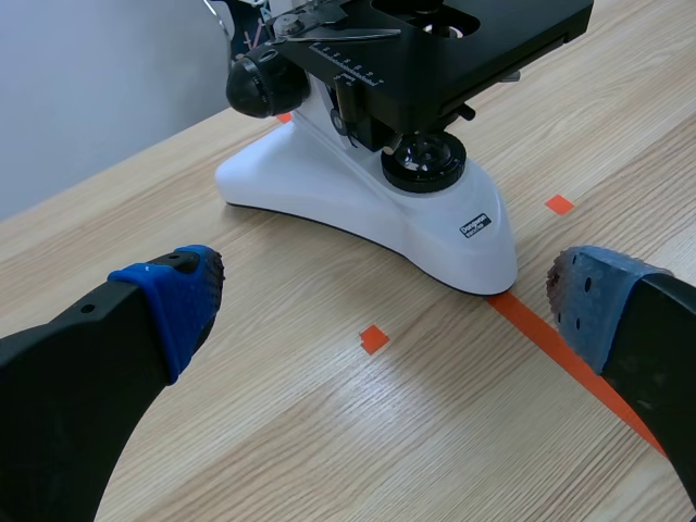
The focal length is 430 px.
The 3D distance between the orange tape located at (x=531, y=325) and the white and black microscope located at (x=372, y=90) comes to 21.3 cm.
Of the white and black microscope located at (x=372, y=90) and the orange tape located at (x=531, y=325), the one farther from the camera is the orange tape.
